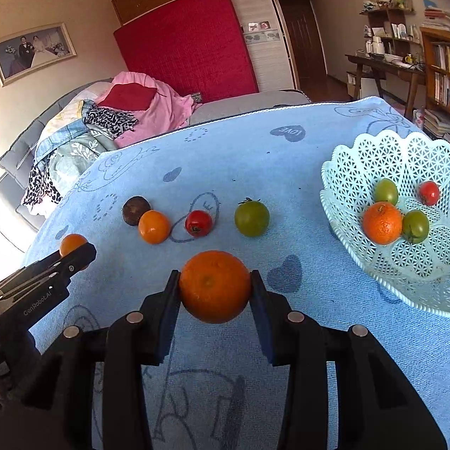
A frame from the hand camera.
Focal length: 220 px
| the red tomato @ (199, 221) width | 2.9 cm |
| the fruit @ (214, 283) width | 3.5 cm |
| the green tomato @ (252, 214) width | 3.3 cm |
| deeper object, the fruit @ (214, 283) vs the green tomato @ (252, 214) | the green tomato |
